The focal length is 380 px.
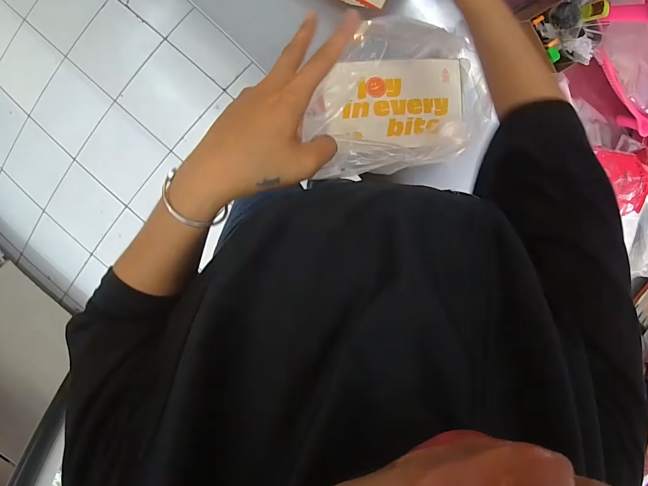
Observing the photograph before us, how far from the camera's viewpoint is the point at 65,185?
4.343ft

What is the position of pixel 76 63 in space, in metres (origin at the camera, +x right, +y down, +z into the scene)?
(-0.943, -0.707, 1.118)

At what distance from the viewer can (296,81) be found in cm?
26.3

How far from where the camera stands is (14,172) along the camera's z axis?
4.139 feet

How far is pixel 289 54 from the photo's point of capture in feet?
0.927

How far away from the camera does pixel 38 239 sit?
1.384m

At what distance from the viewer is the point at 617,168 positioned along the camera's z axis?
48.8cm

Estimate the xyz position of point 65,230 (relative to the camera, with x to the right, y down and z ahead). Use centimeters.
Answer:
(-111.9, -5.6, 137.7)

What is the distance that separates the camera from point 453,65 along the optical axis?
42.0cm

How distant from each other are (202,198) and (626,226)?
0.790m

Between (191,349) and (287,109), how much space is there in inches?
6.83

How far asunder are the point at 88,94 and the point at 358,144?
1354 millimetres

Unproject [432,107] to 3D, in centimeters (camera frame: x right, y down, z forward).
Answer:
(13.6, -16.6, 43.7)

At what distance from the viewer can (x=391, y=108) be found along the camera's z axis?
0.433 metres

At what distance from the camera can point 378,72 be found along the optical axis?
41.7cm
